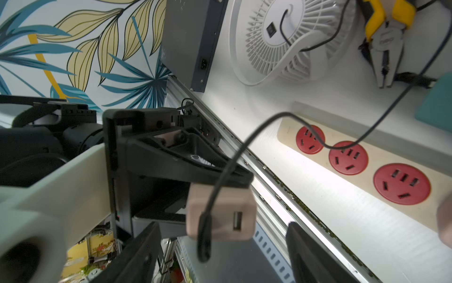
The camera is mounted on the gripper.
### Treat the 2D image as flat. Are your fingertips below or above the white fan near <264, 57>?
Below.

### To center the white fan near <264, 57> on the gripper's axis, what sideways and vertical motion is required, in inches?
Right: 2.2in, then up: 3.3in.

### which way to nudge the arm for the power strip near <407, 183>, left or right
Right.

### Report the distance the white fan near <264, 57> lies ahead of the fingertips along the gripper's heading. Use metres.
~0.184m.

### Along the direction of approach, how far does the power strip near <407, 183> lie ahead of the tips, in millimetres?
~55mm.

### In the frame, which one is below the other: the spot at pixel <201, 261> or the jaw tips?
The spot at pixel <201, 261>.

